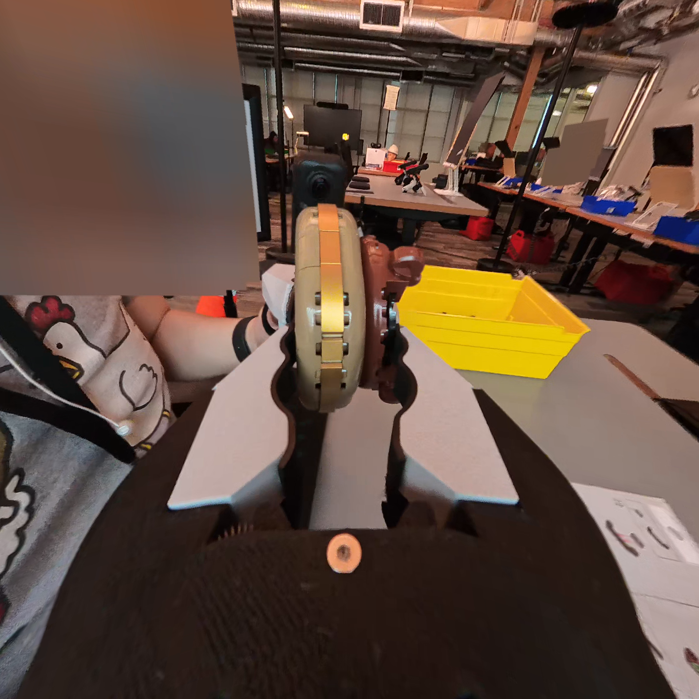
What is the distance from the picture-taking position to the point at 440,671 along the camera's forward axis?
39 millimetres

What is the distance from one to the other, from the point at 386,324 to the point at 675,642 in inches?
13.07

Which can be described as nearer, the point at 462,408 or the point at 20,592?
the point at 462,408

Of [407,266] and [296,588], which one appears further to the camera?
[407,266]

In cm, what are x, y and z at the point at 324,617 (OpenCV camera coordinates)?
(-0.4, 3.9, 4.3)

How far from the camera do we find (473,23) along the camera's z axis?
4.68 metres

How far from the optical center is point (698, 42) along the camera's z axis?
4.37 metres

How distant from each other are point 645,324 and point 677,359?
2506 millimetres

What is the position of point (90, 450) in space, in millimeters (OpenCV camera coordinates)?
(-195, 76, 221)

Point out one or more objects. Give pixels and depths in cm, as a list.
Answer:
- yellow bin (488,321): 41.6 cm

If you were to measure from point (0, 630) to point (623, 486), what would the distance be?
0.53 meters

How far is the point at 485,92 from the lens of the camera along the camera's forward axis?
167.1cm

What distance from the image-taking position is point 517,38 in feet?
15.68

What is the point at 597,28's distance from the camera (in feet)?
15.06

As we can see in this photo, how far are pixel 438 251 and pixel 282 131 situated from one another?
7.178ft

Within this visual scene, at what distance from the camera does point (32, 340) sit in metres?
0.19

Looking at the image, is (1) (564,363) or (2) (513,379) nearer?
(2) (513,379)

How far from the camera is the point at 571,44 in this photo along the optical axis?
224.5 cm
